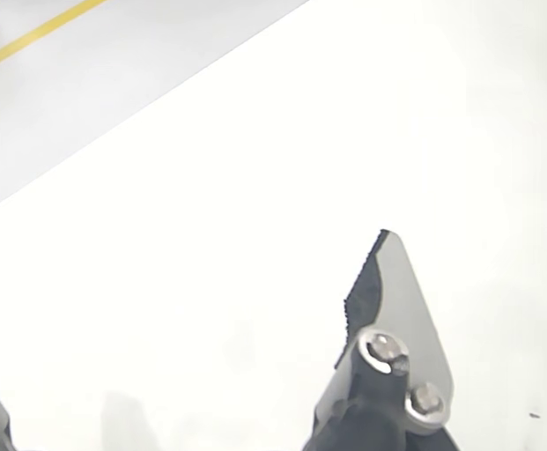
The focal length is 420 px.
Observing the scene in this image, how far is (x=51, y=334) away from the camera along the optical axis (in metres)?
0.246

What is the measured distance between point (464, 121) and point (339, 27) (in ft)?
0.507

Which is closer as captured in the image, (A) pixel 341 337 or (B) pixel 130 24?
(A) pixel 341 337

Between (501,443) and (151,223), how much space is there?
23.5 centimetres

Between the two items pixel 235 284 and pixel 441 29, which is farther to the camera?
pixel 441 29

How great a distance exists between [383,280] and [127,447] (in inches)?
7.28

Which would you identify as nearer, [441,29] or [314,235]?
[314,235]

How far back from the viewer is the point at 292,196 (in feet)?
1.040

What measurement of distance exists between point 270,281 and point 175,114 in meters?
0.175

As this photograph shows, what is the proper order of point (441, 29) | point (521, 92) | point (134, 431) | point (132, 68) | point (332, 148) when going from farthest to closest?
point (132, 68) → point (441, 29) → point (521, 92) → point (332, 148) → point (134, 431)

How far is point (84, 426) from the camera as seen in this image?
21.9cm

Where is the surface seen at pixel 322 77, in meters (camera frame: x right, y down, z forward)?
(0.043, -0.130, 0.391)

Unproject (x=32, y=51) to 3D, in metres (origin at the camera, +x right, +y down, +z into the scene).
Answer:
(-0.927, -0.692, 1.463)

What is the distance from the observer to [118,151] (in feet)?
1.097

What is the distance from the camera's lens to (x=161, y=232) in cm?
29.3

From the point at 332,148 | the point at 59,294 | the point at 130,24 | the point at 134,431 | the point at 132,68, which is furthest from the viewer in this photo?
the point at 130,24

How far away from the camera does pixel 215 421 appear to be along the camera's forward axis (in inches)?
9.04

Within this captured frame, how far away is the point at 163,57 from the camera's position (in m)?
1.410

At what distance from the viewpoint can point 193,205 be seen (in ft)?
1.007

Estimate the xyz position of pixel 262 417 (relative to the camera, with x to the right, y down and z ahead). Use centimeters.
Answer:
(-0.6, 10.3, 23.4)

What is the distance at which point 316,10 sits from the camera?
1.482 ft

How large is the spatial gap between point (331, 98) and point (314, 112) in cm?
2.3

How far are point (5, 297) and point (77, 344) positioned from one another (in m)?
0.066
